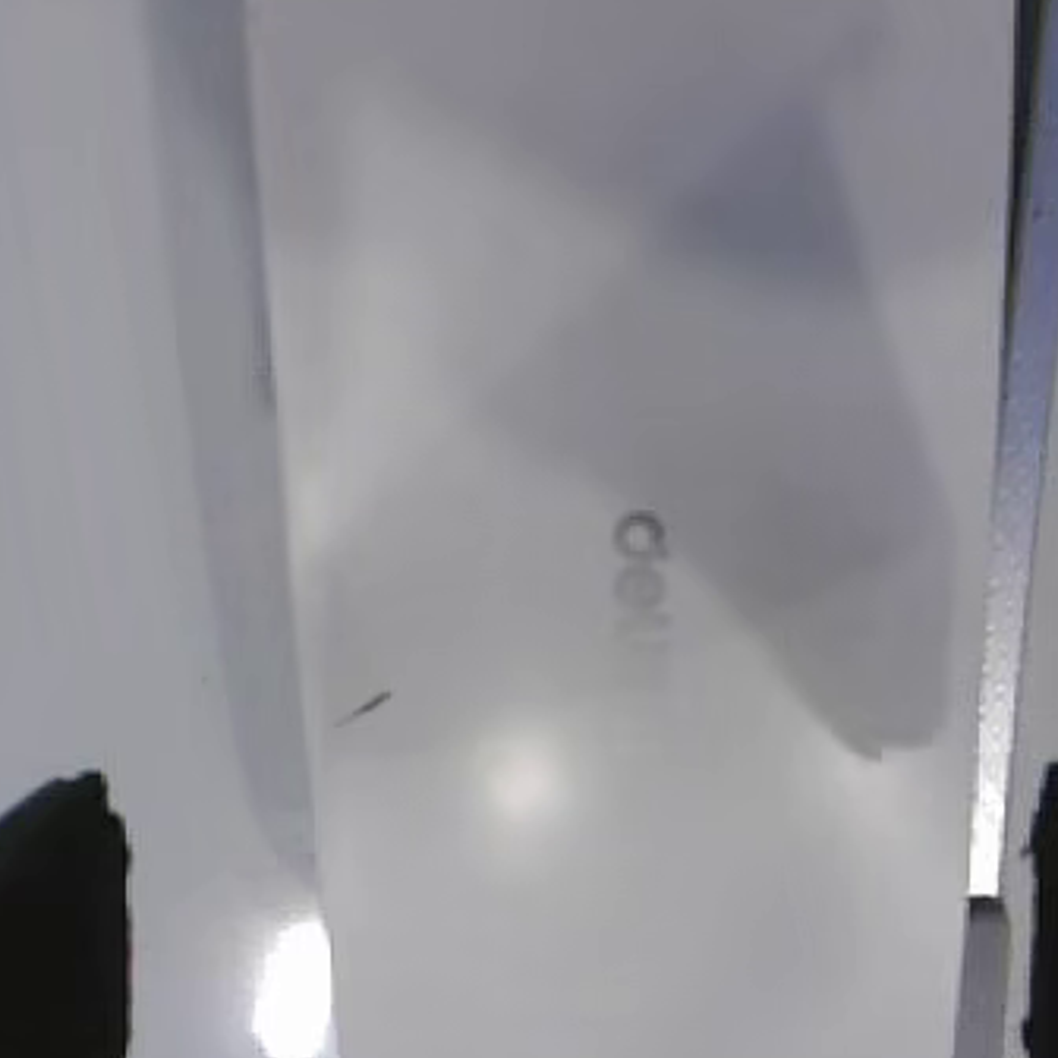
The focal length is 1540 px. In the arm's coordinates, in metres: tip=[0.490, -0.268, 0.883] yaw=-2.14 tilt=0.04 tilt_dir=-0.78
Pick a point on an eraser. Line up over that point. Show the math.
Eraser: pixel (628, 508)
Going straight down, the gripper lands at: (563, 707)
Offset right in the image ≈ 0.006 m
Offset up in the image ≈ 0.019 m
Image right, in the arm's axes = (cos(yaw), sin(yaw)) = (cos(-2.14), sin(-2.14)) = (-0.539, -0.842)
Image up, in the arm's axes = (-sin(yaw), cos(yaw)) = (0.842, -0.539)
Move = offset right × image right + offset up × image up = 0.006 × (-0.539, -0.842) + 0.019 × (0.842, -0.539) = (0.013, -0.015) m
Target = tip + move = (0.490, -0.268) + (0.013, -0.015) = (0.503, -0.283) m
Distance to move = √(0.013² + (-0.015)²) = 0.01985 m
Lined up to begin with (within 0.02 m)? 0.01985 < 0.02, so yes
